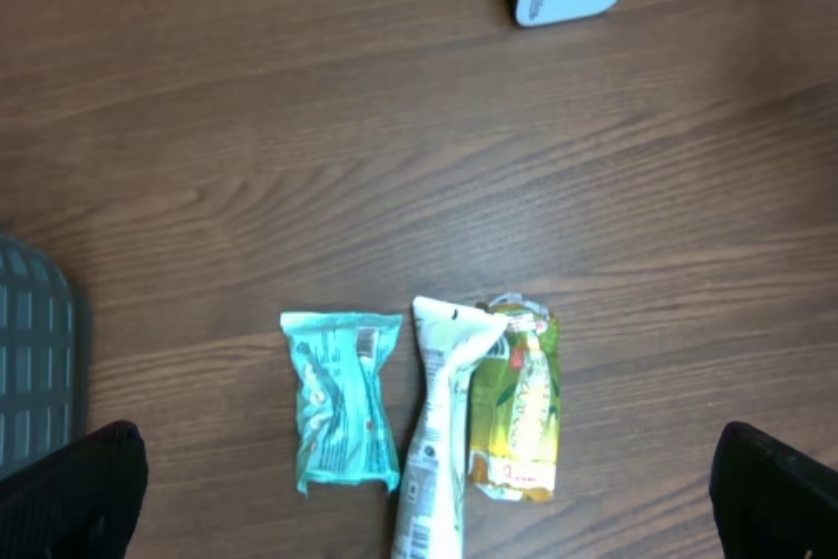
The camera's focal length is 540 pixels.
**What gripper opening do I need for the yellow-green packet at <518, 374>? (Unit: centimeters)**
My estimate is 6.1 cm.

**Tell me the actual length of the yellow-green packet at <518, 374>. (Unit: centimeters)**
It's about 13.8 cm long.

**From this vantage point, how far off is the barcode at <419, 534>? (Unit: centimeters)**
34.2 cm or so.

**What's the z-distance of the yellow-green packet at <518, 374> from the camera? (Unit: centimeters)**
The yellow-green packet at <518, 374> sits about 36.5 cm away.

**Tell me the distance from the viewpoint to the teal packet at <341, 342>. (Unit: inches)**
That's 14.9 in.

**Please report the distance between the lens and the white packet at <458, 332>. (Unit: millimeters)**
It's roughly 363 mm from the lens.

